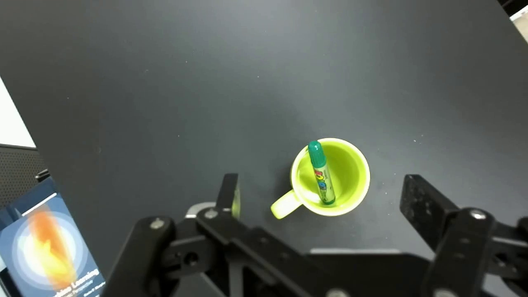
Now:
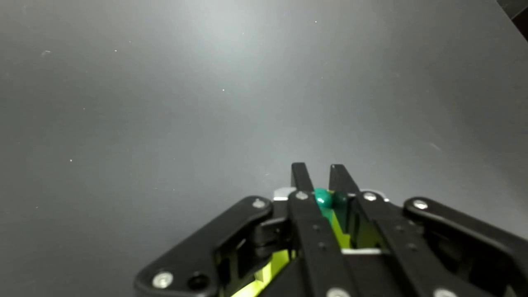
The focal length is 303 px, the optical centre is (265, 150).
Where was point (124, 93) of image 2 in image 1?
[198, 89]
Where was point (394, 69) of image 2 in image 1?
[376, 38]
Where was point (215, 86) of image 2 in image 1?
[252, 75]
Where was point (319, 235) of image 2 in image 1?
on the gripper
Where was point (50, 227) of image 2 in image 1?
[178, 173]
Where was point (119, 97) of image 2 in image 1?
[195, 93]
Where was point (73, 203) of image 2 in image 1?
[186, 159]
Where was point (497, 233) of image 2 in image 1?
on the gripper
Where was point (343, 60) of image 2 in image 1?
[338, 39]
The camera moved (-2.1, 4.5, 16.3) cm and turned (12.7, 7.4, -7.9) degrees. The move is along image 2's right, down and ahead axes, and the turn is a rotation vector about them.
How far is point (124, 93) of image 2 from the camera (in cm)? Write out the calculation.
Same point in image 1: (198, 89)
Lens distortion: small
Without the rotation = (198, 89) rotated by (-12.7, -7.4, 7.9) degrees = (162, 144)
Disparity in y = 144 − 93 = 51 px
Pixels from centre = 144 − 150 = -6 px
Depth = (focal length × move down − pixels from centre × move ahead) ÷ disparity = (303 × 4.5 − (-6) × 16.3) ÷ 51 = (1363.5 − (-97.8)) ÷ 51 = 1461.3 ÷ 51 = 28.7 cm
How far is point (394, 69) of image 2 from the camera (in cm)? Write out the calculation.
Same point in image 1: (376, 38)
Lens distortion: small
Without the rotation = (376, 38) rotated by (-12.7, -7.4, 7.9) degrees = (338, 124)
Disparity in x = 338 − 394 = -56 px
Pixels from centre = 338 − 265 = 73 px
Depth = (focal length × move right − pixels from centre × move ahead) ÷ disparity = (303 × (-2.1) − 73 × 16.3) ÷ (-56) = (-636.3 − 1189.9) ÷ (-56) = -1826.2 ÷ (-56) = 32.6 cm
